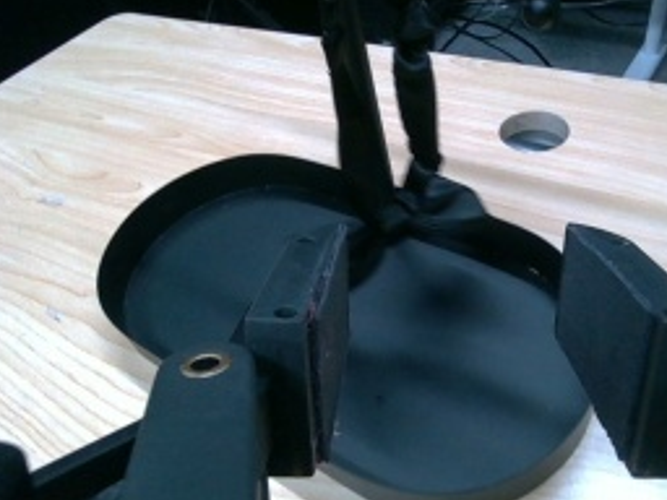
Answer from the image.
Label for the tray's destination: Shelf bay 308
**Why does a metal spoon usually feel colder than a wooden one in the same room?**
Metal conducts heat away from your hand faster than wood does.

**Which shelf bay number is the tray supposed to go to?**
The tray is supposed to go to shelf bay 308.

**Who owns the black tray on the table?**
Can't tell from the photo.

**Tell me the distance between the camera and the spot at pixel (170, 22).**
I'd say 664 millimeters.

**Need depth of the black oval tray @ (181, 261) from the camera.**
380 millimeters from the camera.

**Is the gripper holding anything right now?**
No, its jaws are open and don't appear to be holding anything.

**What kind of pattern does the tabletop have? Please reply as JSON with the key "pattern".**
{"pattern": "wood grain"}

